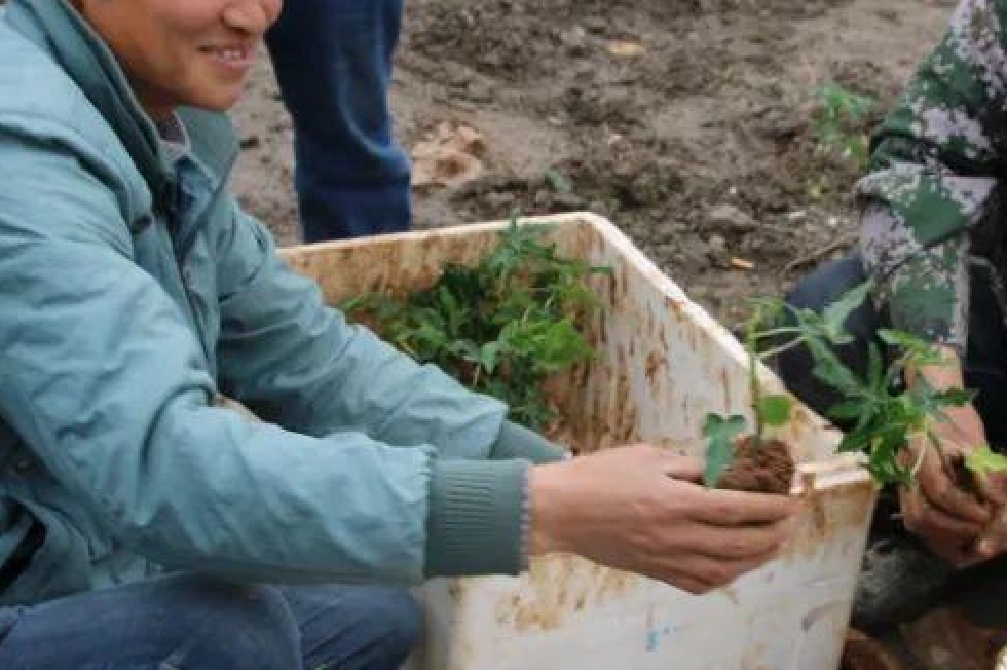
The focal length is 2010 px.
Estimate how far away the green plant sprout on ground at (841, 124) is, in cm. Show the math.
Endpoints: (854, 88), (831, 157)
True size ≈ 16.6 cm
Size in the image = √((854 − 831)² + (157 − 88)²) = 73 px
Distance = focal length × true size ÷ size in the image = 2010 × 16.6 ÷ 73 = 457.1 cm
